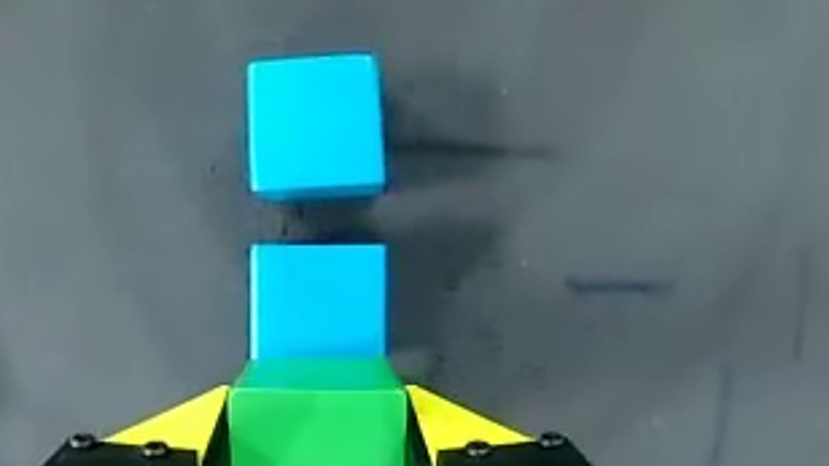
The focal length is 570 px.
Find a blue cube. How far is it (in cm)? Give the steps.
Location: (316, 146)
Opposite edges: (310, 57), (318, 196)
Span in the image = sqrt((318 - 310)^2 + (196 - 57)^2) = 139 px
Physical span: about 3.2 cm
Depth = focal length * physical span / span in the image = 570 * 3.2 / 139 = 13.1 cm
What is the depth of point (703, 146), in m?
0.148
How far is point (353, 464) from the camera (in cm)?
8.7
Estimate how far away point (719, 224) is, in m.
0.145
